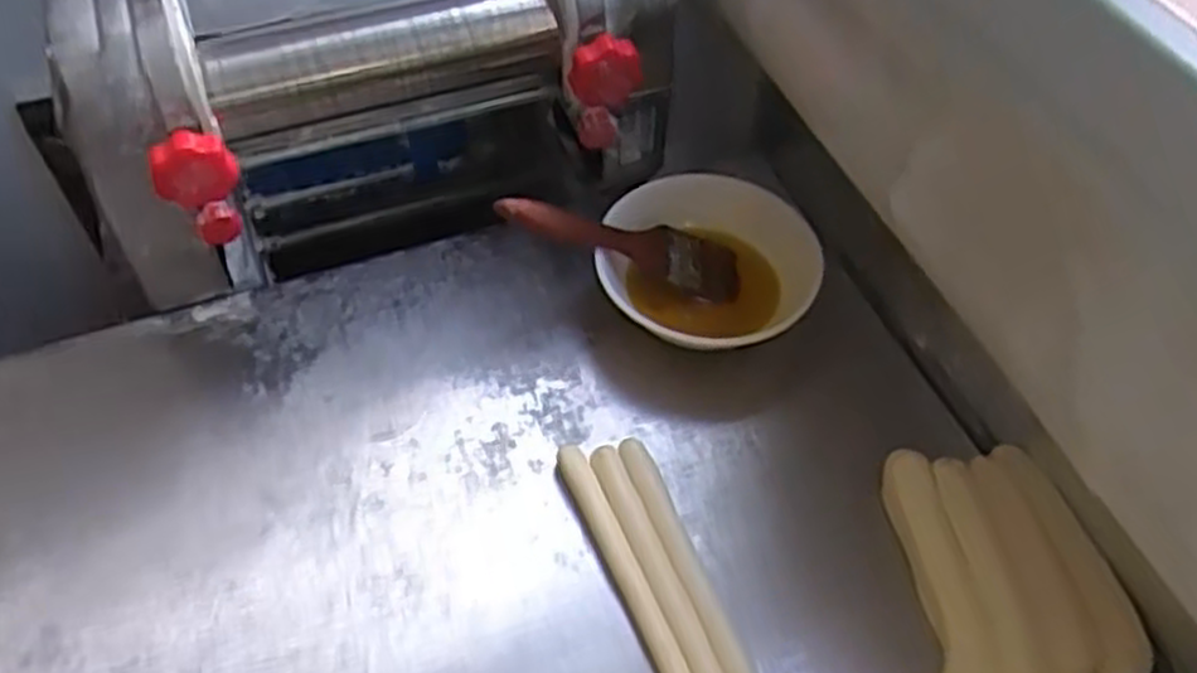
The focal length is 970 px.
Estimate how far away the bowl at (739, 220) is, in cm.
67.6
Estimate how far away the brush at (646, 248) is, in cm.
65.9
